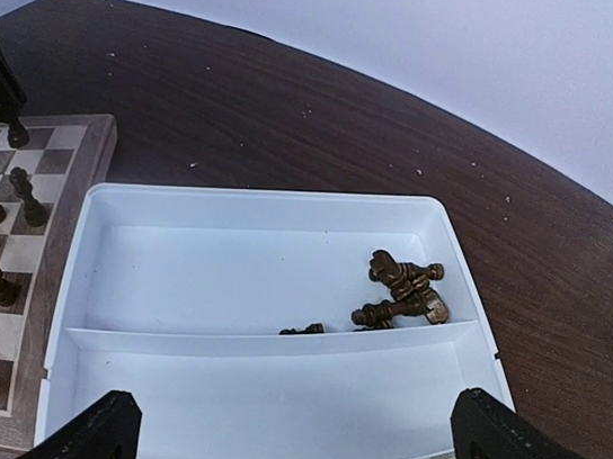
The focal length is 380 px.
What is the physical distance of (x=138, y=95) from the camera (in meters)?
0.378

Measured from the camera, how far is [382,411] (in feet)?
0.729

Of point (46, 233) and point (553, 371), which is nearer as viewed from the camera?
point (46, 233)

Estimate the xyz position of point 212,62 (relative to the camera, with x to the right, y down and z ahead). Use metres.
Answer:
(-0.120, -0.214, 0.449)

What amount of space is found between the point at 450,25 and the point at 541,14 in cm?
12.6

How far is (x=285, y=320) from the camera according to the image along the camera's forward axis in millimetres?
250

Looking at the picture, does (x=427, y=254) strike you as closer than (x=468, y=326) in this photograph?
No

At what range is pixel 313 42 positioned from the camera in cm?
52.8

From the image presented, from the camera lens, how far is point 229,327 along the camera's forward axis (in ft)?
0.782

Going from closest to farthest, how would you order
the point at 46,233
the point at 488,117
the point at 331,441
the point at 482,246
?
1. the point at 331,441
2. the point at 46,233
3. the point at 482,246
4. the point at 488,117

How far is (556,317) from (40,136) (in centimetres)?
50.1

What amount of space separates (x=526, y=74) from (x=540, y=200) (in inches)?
6.87

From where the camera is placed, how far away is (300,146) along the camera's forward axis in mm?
372

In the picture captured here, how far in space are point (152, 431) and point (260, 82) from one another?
15.20 inches

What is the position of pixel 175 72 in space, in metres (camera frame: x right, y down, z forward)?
(-0.159, -0.190, 0.419)

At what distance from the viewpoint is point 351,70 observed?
1.647ft

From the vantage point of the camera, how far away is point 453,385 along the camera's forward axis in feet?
0.787

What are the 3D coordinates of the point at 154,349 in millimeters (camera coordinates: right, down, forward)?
(-90, 73, 211)

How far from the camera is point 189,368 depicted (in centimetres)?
21.5

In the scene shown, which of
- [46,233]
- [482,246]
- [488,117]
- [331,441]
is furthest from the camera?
[488,117]

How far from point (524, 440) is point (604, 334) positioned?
35.0 centimetres

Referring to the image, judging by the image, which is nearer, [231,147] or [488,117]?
[231,147]

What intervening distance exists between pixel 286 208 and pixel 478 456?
0.717ft
